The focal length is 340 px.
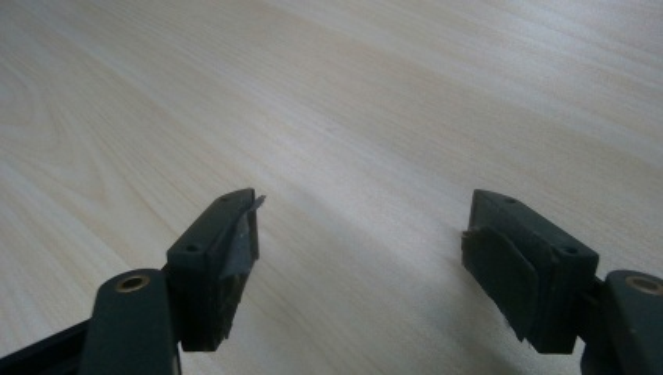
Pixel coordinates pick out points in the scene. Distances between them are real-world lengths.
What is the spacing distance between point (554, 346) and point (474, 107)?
3.82 inches

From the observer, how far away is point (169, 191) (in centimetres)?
14.6

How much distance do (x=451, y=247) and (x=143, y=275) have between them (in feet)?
0.308

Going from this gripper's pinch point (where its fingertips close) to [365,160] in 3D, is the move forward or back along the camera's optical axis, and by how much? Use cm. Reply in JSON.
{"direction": "forward", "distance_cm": 2.4}

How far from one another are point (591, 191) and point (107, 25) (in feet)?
0.854

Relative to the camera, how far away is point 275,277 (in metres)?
0.123

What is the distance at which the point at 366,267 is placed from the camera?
0.391ft

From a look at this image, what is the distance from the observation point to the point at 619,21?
143 millimetres

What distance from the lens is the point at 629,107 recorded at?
4.99 inches

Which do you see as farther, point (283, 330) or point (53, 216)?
point (53, 216)

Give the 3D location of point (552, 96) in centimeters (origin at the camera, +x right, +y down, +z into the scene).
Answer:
(8.8, -3.6, 13.4)

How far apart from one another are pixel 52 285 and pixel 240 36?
14.2 cm

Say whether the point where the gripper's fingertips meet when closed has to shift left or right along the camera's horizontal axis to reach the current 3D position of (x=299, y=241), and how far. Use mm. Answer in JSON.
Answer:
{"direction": "left", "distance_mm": 21}

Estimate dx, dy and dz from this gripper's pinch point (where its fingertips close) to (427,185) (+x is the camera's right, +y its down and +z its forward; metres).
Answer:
(0.028, -0.007, 0.015)

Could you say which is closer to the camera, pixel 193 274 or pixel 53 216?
pixel 193 274

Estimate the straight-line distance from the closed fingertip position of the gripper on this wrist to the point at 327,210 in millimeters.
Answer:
21

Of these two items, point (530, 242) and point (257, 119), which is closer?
point (530, 242)

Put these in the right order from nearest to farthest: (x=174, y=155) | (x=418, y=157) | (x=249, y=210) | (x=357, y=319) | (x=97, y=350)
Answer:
1. (x=97, y=350)
2. (x=249, y=210)
3. (x=357, y=319)
4. (x=418, y=157)
5. (x=174, y=155)

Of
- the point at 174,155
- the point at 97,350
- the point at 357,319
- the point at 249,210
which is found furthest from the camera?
the point at 174,155

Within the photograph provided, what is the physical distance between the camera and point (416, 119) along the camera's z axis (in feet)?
0.459

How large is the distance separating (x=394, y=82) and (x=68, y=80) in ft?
0.587

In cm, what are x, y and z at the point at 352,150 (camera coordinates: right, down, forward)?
(0.9, -1.5, 13.9)

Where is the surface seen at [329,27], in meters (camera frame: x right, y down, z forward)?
(-0.001, -0.080, 0.170)

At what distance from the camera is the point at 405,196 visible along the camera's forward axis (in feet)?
0.419

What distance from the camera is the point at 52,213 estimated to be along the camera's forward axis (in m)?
0.152

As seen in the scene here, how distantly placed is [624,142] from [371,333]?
113mm

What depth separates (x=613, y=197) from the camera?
0.377ft
